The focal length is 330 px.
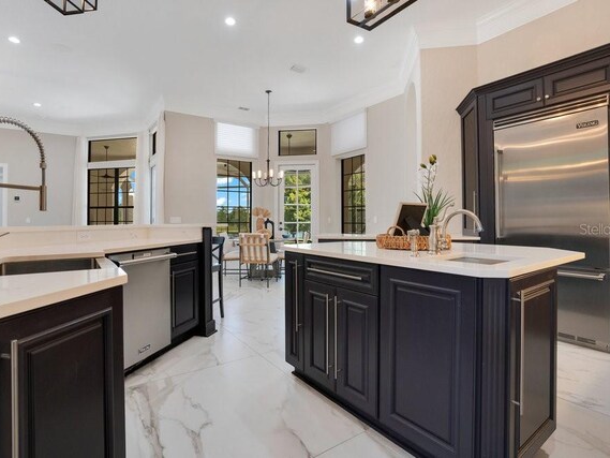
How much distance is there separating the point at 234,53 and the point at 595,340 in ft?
16.8

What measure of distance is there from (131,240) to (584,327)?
3971 millimetres

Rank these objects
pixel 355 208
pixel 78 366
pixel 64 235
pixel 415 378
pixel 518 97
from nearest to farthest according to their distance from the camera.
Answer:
pixel 78 366 → pixel 415 378 → pixel 64 235 → pixel 518 97 → pixel 355 208

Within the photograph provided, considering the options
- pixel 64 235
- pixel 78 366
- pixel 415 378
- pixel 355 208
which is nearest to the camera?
pixel 78 366

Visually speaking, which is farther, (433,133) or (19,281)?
(433,133)

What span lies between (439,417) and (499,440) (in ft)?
0.72

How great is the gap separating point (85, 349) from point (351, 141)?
602 centimetres

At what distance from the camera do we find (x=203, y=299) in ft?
10.3

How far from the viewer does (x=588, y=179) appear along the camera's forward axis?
2.78 m

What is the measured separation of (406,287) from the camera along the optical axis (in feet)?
4.93

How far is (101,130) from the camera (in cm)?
776

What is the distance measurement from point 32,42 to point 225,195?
3715mm

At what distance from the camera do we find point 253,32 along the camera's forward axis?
4.12 m

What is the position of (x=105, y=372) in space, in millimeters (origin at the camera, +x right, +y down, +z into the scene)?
(-649, 467, 1071)

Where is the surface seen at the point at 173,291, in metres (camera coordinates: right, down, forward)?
(-1.09, 0.51, 2.72)

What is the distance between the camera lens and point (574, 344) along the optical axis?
2895mm

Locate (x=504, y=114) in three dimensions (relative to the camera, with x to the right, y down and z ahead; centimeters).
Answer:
(192, -111, 323)

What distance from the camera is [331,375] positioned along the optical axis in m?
1.93

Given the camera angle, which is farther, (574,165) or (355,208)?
(355,208)

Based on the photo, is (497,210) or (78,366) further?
(497,210)

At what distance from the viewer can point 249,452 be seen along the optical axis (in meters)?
1.57

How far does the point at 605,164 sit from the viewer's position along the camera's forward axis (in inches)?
107

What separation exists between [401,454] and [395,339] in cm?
53
